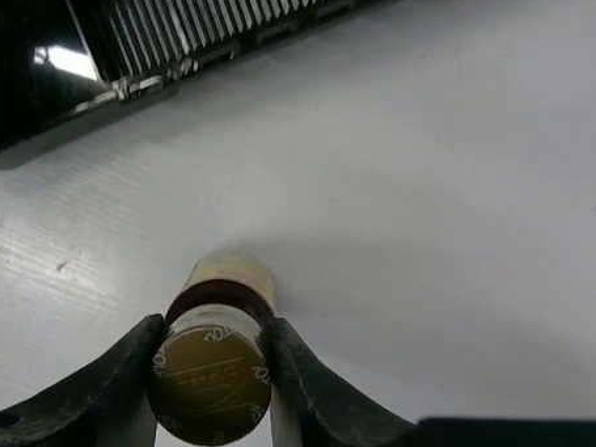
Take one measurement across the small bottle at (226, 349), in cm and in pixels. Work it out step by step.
True size ≈ 2.3 cm
Endpoints: (162, 346), (263, 351)
Apparent size = √((263 - 162)² + (351 - 346)²) = 101 px
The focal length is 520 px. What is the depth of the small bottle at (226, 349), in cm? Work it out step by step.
Depth = focal length × true size / apparent size = 520 × 2.3 / 101 = 11.8 cm
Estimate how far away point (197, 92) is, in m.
0.273
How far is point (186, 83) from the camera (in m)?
0.270
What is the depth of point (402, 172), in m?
0.280
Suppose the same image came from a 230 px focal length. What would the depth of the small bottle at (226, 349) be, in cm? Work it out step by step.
Depth = focal length × true size / apparent size = 230 × 2.3 / 101 = 5.2 cm
